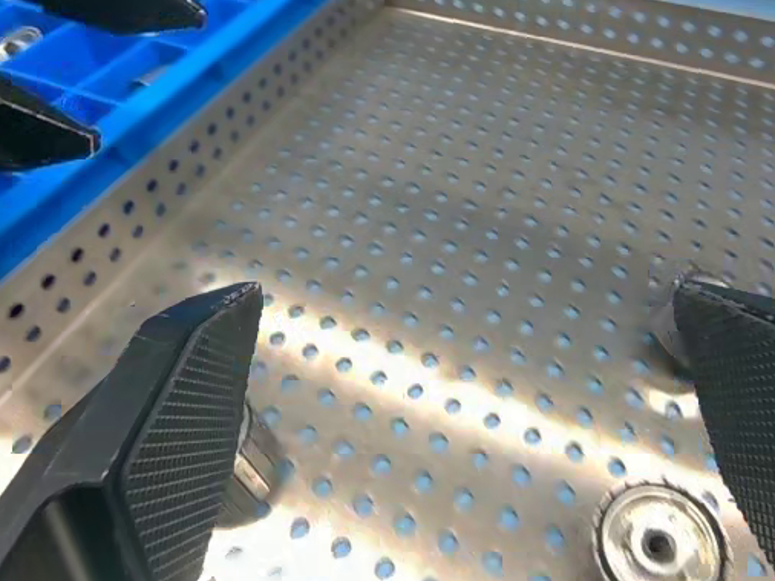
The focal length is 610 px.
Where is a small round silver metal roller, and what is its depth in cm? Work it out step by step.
Pixel: (660, 548)
Endpoints: (596, 542), (725, 542)
Size in the image = 725 - 596 = 129 px
True size ≈ 3.5 cm
Distance from the camera = focal length · true size / size in the image = 610 · 3.5 / 129 = 16.6 cm
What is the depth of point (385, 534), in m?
0.20
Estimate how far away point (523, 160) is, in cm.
33.1
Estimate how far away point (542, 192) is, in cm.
31.1
